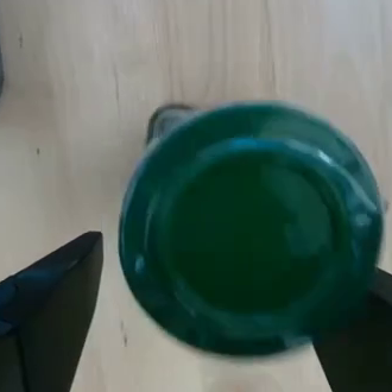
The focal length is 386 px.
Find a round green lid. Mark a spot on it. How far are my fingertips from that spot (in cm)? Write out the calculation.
Where the fingertips would meet: at (197, 252), depth ≈ 11.0 cm
Round green lid: at (250, 228), depth ≈ 6.4 cm
Ahead = object depth - fingertip depth = 6.4 - 11.0 = -4.6 cm
Right of the fingertips ≈ 0.5 cm
Down from the fingertips ≈ -1.2 cm
Distance = sqrt(ahead^2 + right^2 + down^2) = sqrt((-4.6)^2 + 0.5^2 + (-1.2)^2) = 4.8 cm
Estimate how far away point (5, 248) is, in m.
0.17
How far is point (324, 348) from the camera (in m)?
0.09
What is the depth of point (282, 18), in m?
0.15
